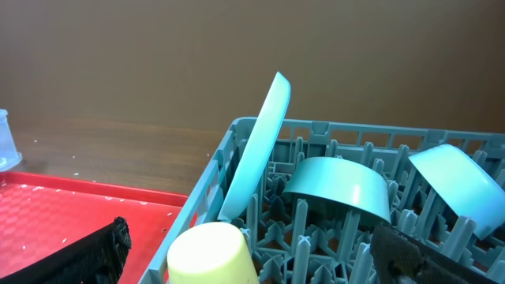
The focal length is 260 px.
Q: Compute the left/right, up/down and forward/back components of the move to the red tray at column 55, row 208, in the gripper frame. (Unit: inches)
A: left: 11.5 inches, down: 7.0 inches, forward: 9.0 inches
